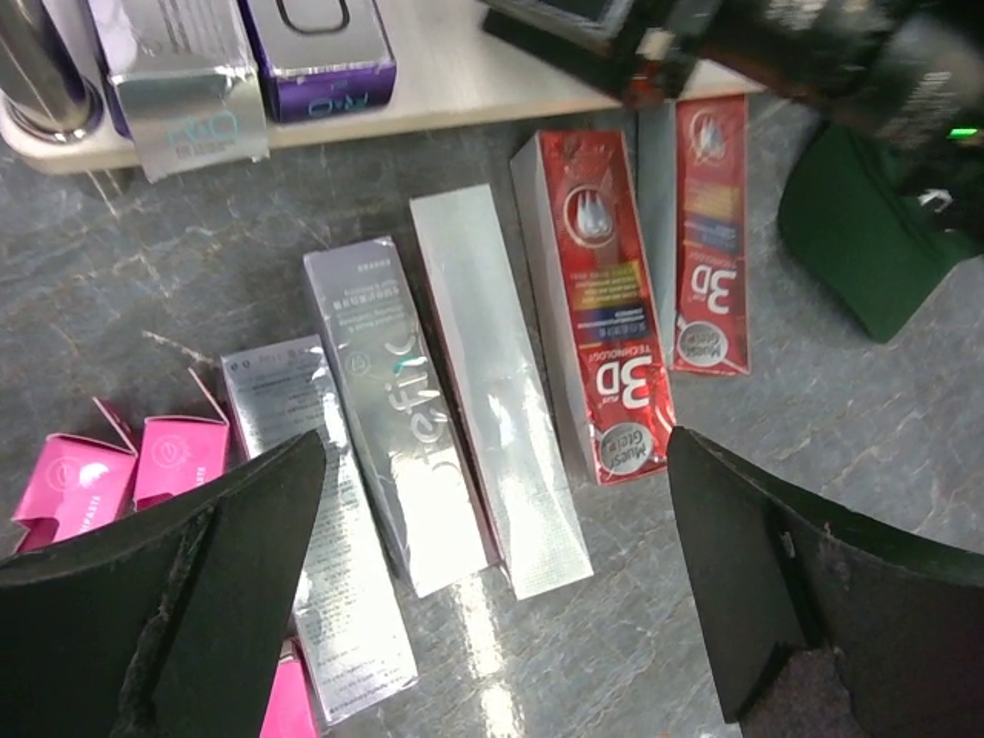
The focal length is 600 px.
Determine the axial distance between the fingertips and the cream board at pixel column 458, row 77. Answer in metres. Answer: 0.209 metres
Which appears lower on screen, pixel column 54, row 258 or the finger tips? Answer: the finger tips
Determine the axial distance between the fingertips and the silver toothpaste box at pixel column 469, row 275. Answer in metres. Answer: 0.134 metres
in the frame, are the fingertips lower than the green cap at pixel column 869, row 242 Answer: yes
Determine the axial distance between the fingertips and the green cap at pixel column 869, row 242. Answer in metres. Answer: 0.257 metres
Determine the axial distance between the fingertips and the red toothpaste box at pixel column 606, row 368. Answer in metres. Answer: 0.133 metres
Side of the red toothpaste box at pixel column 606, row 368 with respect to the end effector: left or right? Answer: right
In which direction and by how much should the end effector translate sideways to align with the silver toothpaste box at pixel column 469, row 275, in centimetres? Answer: left 1.3 centimetres
